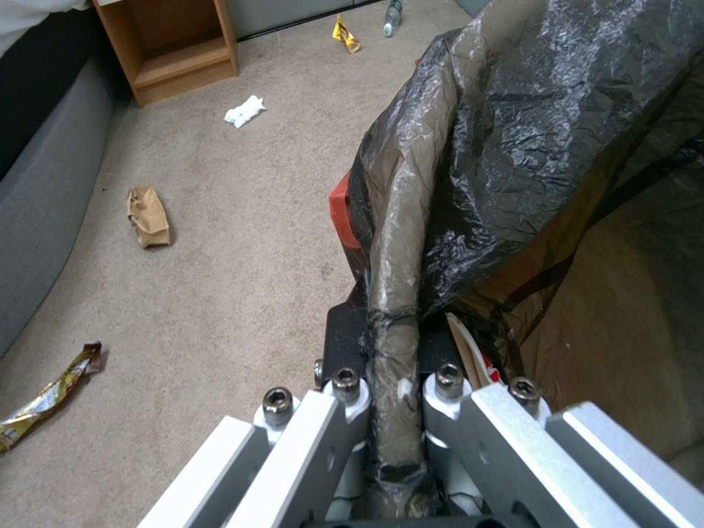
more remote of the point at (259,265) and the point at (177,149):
The point at (177,149).
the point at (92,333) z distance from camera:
709 millimeters.
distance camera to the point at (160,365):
640 millimeters.
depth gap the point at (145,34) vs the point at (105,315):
633 millimeters.
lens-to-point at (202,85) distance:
1289 millimeters.
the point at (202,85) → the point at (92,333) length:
829 millimeters.
